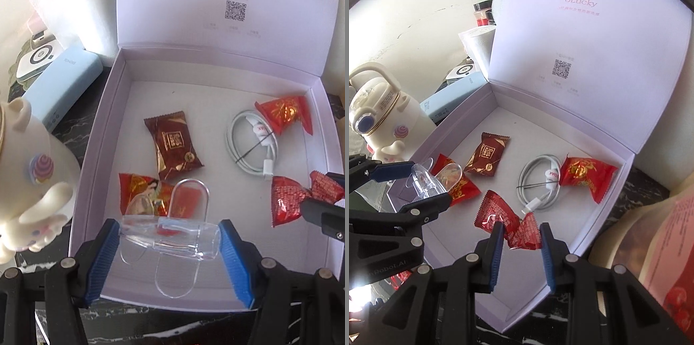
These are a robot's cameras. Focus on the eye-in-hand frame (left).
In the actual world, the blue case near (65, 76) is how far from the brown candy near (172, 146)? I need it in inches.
6.1 inches

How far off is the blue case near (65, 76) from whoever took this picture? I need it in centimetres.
19.9 centimetres

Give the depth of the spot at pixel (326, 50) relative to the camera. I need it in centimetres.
13.8 centimetres

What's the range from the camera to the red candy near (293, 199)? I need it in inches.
4.6 inches

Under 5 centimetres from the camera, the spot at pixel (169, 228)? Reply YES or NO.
NO

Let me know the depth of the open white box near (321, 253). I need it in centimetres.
14.5 centimetres

